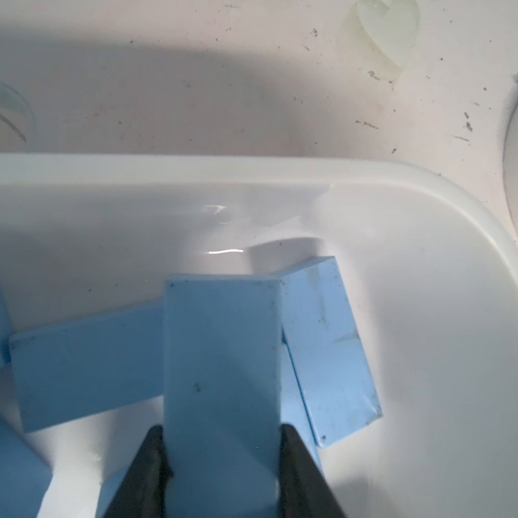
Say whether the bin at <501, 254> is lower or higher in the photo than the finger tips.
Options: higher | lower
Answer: higher
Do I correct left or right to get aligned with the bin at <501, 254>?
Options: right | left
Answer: right
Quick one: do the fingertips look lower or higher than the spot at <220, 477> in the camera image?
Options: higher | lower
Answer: higher
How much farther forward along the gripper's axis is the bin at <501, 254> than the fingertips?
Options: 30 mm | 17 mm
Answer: 17 mm
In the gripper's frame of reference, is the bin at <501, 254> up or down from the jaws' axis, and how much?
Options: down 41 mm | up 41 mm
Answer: up 41 mm
